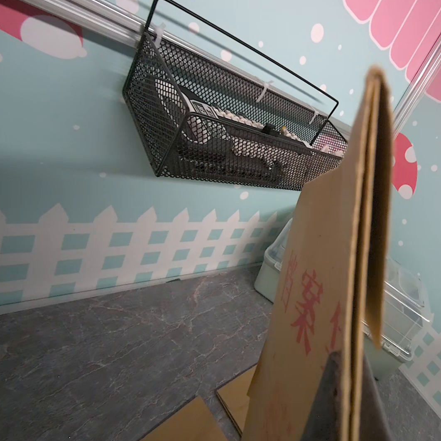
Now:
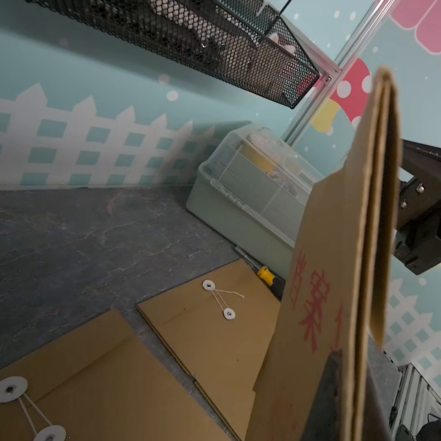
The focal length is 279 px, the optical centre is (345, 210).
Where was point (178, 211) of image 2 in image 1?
[248, 292]
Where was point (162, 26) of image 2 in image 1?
[241, 165]
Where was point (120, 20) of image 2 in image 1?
[213, 170]
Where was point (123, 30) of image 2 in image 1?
[215, 175]
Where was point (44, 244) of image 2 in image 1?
[148, 336]
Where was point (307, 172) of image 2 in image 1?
hidden
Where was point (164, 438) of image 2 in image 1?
out of view
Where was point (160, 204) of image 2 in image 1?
[234, 287]
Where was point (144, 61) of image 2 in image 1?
hidden
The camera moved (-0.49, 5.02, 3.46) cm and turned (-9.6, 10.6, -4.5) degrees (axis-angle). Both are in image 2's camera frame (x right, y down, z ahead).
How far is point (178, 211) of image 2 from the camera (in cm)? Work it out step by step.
In image 1: (248, 292)
Lens distortion: small, but non-square pixels can throw off triangulation
Depth ≈ 62.0 cm
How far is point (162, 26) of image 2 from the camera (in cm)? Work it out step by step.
In image 1: (241, 165)
Lens distortion: small, but non-square pixels can throw off triangulation
Depth ≈ 28.9 cm
